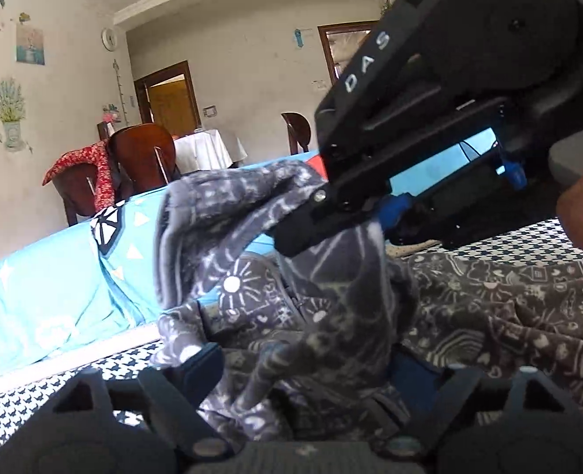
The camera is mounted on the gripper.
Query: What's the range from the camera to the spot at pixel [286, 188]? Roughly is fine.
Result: 15 cm
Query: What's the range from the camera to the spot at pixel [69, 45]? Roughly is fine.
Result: 173 cm
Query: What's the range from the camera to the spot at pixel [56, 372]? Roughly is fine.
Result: 34 cm
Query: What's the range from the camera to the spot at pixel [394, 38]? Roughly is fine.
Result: 8 cm
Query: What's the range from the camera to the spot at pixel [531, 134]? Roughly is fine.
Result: 8 cm
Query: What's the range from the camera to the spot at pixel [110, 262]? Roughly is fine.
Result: 39 cm
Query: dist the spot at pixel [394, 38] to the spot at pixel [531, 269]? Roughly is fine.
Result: 34 cm
